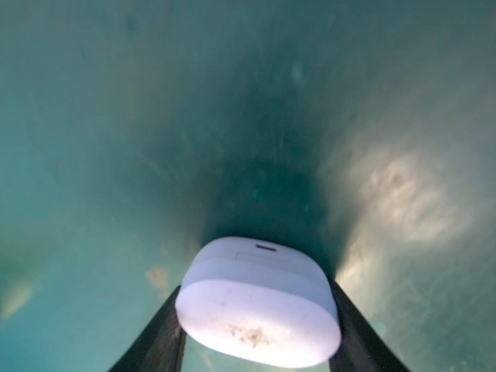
object width the white charging case located at [256, 307] = 52mm
camera range to the white charging case located at [256, 307] = 65mm
